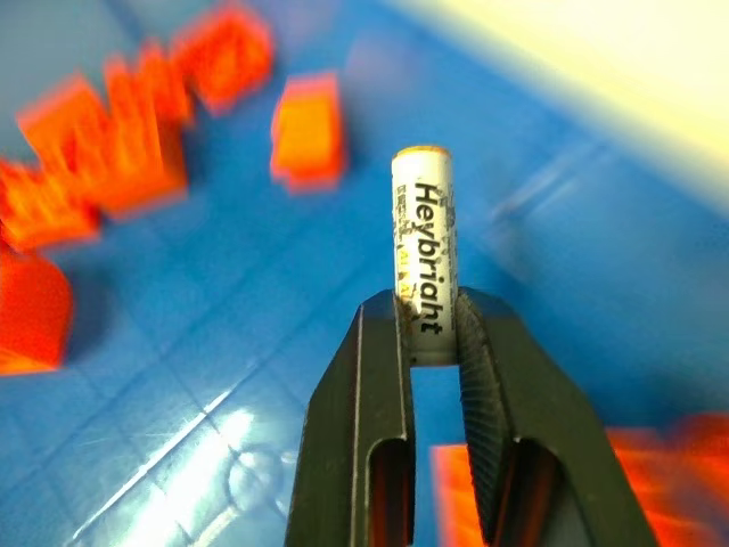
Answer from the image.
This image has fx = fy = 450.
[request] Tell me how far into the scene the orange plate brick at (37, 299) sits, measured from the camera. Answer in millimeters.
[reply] 152 mm
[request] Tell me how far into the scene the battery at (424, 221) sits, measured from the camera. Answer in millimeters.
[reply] 99 mm
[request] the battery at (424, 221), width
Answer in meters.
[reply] 0.013 m
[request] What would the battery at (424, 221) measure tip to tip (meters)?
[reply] 0.049 m
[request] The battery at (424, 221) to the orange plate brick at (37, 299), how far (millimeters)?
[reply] 137 mm
